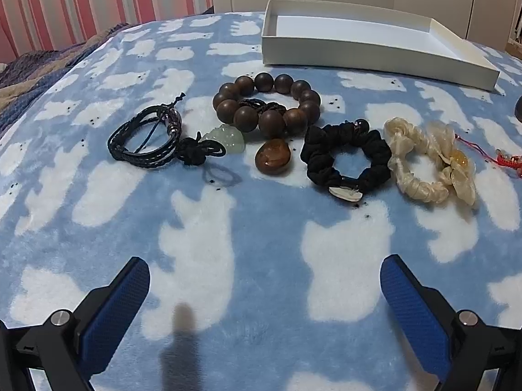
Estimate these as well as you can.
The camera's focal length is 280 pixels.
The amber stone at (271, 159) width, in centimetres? 2.4 cm
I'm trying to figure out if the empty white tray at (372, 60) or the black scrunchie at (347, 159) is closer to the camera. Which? The black scrunchie
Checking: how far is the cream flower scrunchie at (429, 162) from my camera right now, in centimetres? 19.3 cm
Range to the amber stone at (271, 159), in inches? 7.4 in
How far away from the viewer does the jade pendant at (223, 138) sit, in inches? 8.2 in
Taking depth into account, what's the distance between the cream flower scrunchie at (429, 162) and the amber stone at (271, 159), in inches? 4.9 in
